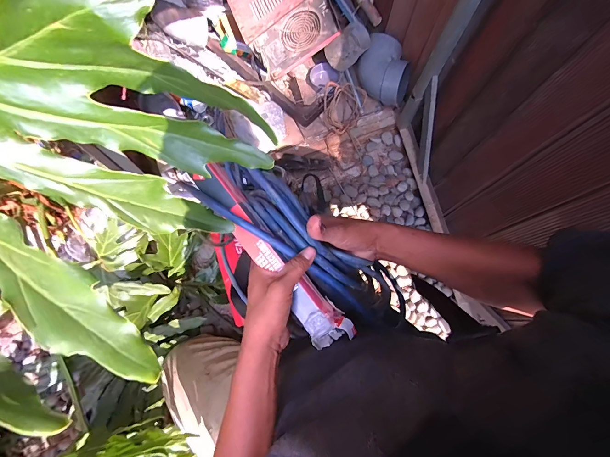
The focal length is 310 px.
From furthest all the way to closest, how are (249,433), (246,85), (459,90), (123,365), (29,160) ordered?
1. (246,85)
2. (459,90)
3. (249,433)
4. (29,160)
5. (123,365)

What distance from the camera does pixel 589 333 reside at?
0.18 m

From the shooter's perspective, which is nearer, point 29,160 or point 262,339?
point 29,160

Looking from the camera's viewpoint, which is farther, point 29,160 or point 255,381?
point 255,381

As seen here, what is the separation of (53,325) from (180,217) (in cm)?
14.9

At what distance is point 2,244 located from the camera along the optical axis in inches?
9.30

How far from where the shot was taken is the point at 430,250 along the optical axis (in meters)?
0.41

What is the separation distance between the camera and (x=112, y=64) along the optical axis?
221mm

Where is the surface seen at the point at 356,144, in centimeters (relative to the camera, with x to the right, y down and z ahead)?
(15.9, -26.0, 94.6)

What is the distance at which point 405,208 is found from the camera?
3.006 feet

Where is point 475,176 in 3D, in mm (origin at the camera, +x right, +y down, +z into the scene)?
(386, -117, 694)

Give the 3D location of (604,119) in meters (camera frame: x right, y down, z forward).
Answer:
(0.417, -0.153, 0.428)

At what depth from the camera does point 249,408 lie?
0.34 m

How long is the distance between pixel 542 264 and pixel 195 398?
590mm

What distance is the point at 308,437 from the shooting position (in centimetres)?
25.8

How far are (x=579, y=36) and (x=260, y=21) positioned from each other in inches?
25.99

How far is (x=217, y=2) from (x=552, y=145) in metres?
0.92

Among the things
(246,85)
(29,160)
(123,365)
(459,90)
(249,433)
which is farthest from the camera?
(246,85)

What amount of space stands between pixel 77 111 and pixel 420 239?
38.9cm

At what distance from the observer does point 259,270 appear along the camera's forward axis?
392 mm

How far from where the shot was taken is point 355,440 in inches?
8.82

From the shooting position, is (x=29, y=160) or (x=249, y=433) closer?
(x=29, y=160)

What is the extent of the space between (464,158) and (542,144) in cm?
18.4
